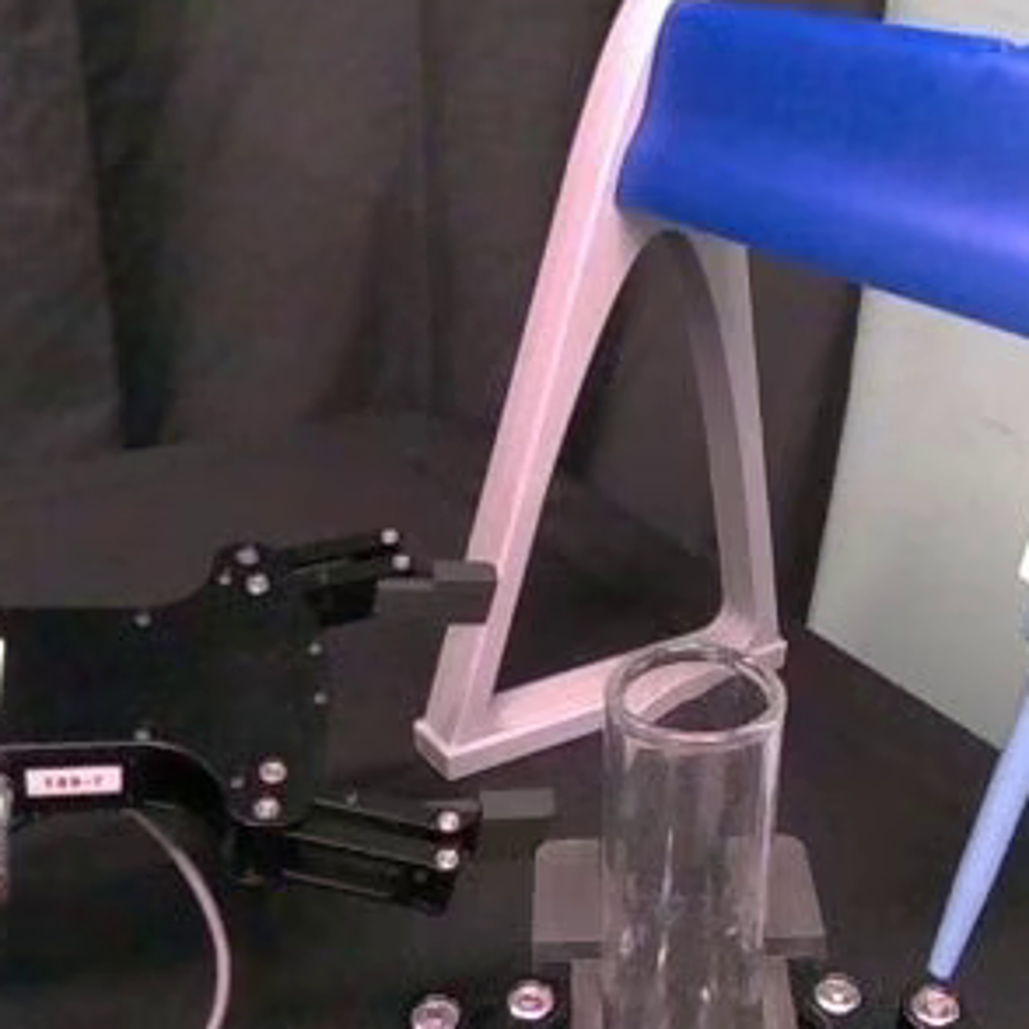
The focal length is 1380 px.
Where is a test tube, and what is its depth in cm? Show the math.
Pixel: (680, 687)
Endpoints: (603, 899), (764, 904)
Size in pixels = sqrt((764 - 603)^2 + (904 - 899)^2) = 161 px
True size: about 1.6 cm
Distance from the camera = focal length * true size / size in pixels = 1380 * 1.6 / 161 = 13.7 cm
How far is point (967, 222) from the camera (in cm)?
35.2
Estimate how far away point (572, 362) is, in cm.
47.5
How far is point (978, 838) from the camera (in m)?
0.317
